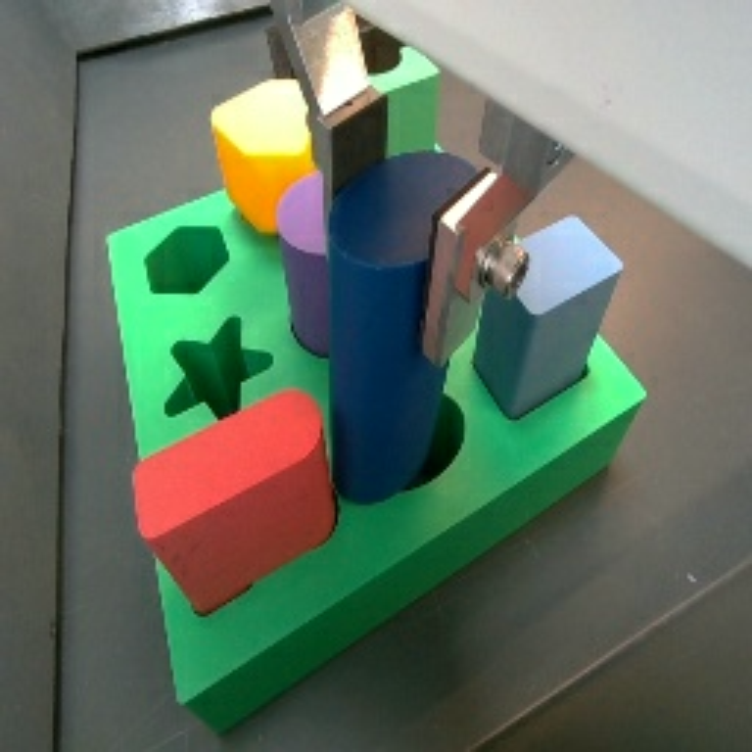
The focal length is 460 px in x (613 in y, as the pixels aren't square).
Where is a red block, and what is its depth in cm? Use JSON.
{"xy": [248, 494], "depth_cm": 15.1}
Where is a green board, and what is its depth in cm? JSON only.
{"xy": [230, 662], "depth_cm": 17.2}
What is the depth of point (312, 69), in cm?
12.5
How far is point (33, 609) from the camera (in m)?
0.219
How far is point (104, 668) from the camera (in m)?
0.217
